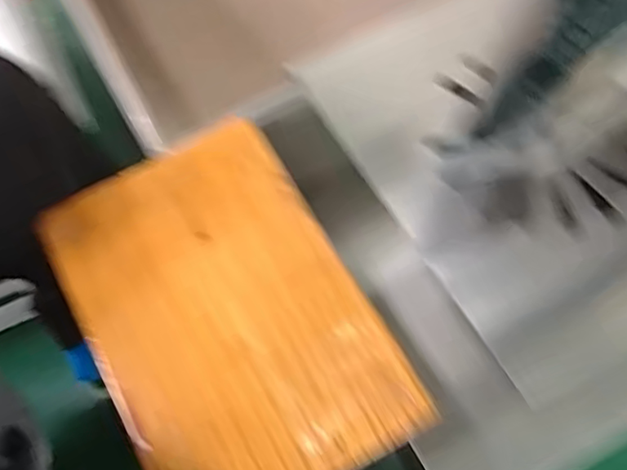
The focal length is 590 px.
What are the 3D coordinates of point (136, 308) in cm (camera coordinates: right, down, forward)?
(-14.3, 5.9, 46.9)

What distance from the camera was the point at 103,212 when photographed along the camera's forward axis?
50.9cm

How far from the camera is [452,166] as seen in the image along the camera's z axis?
461 millimetres

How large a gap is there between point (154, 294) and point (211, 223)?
0.250 ft

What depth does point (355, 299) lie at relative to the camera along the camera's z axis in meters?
0.478

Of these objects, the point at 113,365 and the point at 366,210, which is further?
the point at 366,210

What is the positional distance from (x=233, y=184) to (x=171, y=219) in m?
0.061

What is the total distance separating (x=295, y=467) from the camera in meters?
0.411

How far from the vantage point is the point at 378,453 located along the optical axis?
42.4 centimetres

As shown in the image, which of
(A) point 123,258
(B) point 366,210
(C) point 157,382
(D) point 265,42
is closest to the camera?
(C) point 157,382

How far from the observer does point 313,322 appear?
0.455 m

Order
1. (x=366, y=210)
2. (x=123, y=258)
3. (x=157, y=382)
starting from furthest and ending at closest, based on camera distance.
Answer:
(x=366, y=210) → (x=123, y=258) → (x=157, y=382)

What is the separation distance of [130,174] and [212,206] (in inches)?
3.57

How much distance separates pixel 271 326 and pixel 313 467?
10.6 centimetres

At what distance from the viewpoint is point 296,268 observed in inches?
18.76

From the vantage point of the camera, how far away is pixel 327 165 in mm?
866

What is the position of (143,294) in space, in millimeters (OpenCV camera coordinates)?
(-138, 48, 473)

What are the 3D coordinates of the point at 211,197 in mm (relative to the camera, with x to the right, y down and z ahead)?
(-88, -32, 508)

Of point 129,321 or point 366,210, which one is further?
point 366,210

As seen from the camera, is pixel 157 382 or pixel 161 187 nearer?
pixel 157 382

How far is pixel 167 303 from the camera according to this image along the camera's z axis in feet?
1.536

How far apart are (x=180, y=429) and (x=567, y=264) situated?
55.0 cm

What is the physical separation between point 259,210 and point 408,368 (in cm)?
17.8
